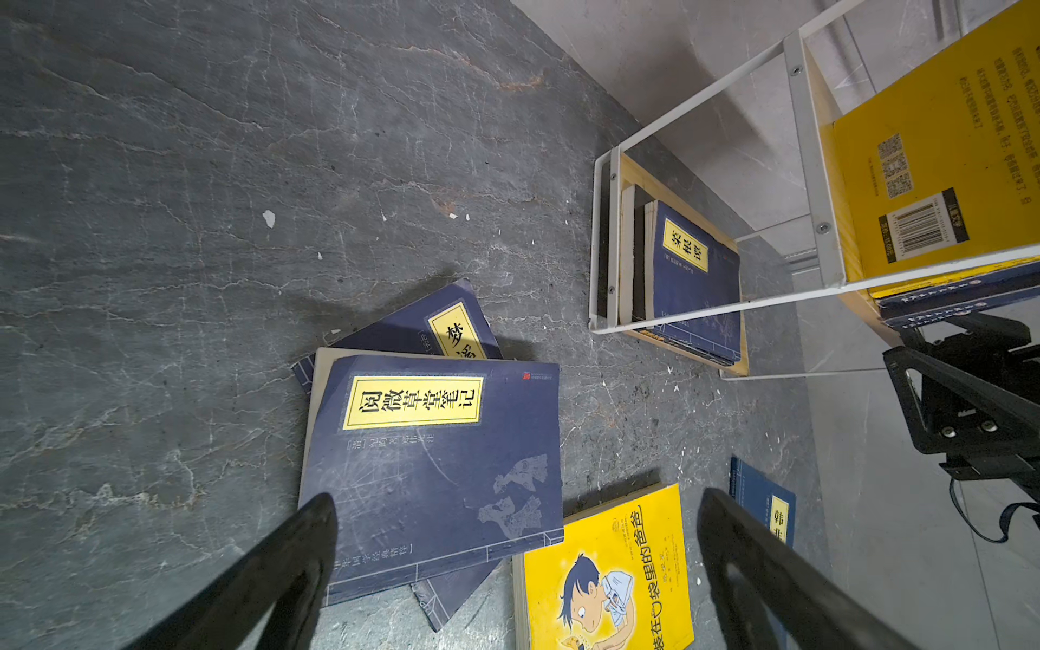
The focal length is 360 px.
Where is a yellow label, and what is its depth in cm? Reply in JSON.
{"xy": [388, 400], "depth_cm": 22.2}
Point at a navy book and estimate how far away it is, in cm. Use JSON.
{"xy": [435, 441], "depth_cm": 24.5}
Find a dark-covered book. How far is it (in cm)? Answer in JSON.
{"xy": [442, 326], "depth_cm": 27.2}
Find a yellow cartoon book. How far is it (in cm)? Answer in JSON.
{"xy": [601, 590], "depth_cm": 31.1}
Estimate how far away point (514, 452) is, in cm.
28.4
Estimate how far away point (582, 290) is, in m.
0.39
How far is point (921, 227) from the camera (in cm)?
23.9
